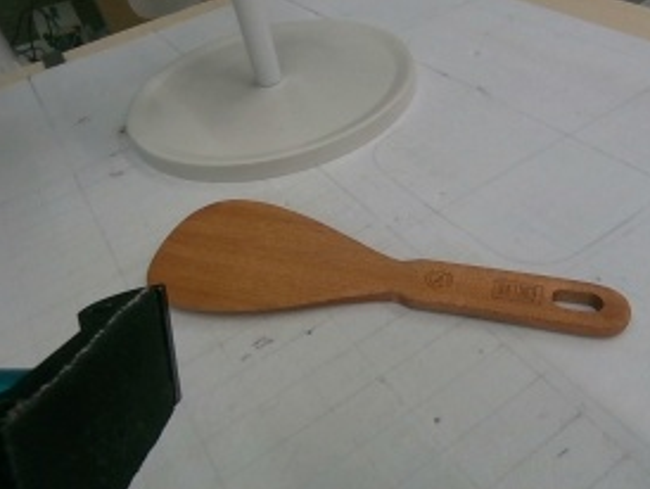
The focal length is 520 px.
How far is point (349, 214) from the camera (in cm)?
27.6
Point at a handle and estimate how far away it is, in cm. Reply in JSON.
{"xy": [549, 302], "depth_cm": 21.0}
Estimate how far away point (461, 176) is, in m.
0.286
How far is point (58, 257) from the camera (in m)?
0.286
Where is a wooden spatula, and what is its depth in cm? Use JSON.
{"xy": [247, 259], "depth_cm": 25.2}
